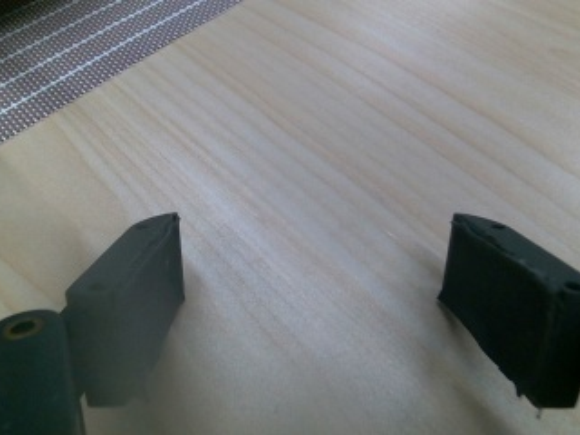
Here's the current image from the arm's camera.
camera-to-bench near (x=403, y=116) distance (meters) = 0.138
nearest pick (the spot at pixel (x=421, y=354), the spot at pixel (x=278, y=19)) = spot at pixel (x=421, y=354)
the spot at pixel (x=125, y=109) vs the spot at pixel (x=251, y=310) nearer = spot at pixel (x=251, y=310)
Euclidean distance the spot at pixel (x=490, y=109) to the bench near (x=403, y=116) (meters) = 0.032
